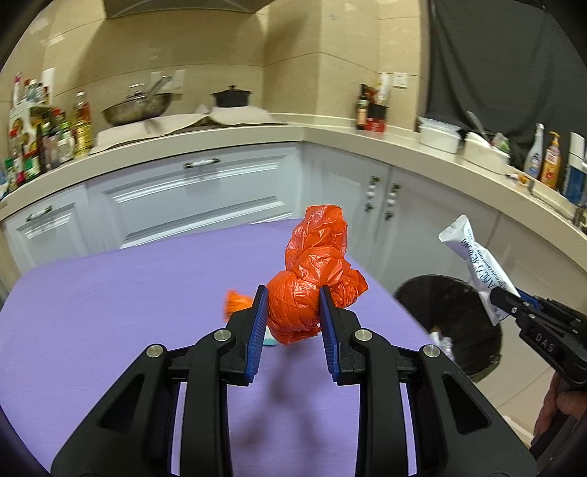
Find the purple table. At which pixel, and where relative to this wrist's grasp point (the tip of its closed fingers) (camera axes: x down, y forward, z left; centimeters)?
(128, 293), offset (5.0, 13.7, 25.2)

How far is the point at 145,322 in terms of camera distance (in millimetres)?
232

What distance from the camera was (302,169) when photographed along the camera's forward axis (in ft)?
3.006

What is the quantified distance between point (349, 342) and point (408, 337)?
0.223 meters

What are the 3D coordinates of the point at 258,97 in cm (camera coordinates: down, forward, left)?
(-84.9, 116.9, 21.9)

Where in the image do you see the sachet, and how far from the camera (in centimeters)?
[477, 264], 17.6 centimeters

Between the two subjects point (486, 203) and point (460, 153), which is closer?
point (486, 203)

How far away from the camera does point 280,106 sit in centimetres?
107.5

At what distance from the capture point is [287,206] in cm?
97.1

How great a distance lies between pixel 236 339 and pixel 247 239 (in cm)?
34.1

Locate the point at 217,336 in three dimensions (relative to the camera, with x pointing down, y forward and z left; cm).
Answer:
(3.6, 7.5, 2.9)

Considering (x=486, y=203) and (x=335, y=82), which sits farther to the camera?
(x=335, y=82)

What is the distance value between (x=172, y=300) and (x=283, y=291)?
23.5 centimetres

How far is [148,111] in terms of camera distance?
60.2 cm

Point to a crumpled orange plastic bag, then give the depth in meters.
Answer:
(315,271), 0.121 meters

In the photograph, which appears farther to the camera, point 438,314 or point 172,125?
point 172,125

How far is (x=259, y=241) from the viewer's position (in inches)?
15.99

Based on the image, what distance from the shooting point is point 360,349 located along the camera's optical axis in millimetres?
70

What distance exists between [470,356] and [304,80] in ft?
3.909

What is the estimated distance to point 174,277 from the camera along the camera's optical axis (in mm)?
311
